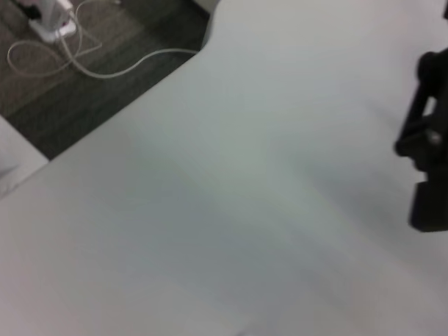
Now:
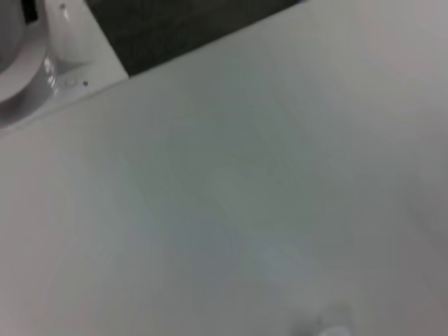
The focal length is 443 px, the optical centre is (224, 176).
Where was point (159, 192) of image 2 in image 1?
[86, 254]
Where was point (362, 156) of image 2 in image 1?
[249, 178]
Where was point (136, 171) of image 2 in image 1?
[62, 243]
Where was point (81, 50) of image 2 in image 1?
[5, 157]
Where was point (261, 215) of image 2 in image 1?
[178, 248]
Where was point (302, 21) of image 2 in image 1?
[173, 88]
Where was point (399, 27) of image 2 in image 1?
[252, 72]
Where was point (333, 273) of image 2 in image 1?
[249, 277]
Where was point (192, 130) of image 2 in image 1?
[103, 196]
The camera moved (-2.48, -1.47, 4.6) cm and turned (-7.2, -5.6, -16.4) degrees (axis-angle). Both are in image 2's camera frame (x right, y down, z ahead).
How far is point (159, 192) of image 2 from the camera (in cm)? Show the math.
Same point in image 1: (86, 254)
Lens distortion: small
With the camera's turn undone = (86, 254) rotated by (7.2, 5.6, 16.4) degrees = (125, 163)
Shift in x = 125 - 159 = -34 px
Pixels from centre = 125 - 224 = -99 px
Depth = (focal length · move right - pixels from centre · move ahead) / shift = (443 · (-2.48) - (-99) · 4.6) / (-34) = (-1098.64 - (-455.4)) / (-34) = -643.24 / (-34) = 18.9 cm
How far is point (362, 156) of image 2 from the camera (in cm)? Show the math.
Same point in image 1: (249, 178)
Lens distortion: small
With the camera's turn undone = (249, 178) rotated by (7.2, 5.6, 16.4) degrees = (299, 136)
Shift in x = 299 - 362 = -63 px
Pixels from centre = 299 - 224 = 75 px
Depth = (focal length · move right - pixels from centre · move ahead) / shift = (443 · (-2.48) - 75 · 4.6) / (-63) = (-1098.64 - 345) / (-63) = -1443.64 / (-63) = 22.9 cm
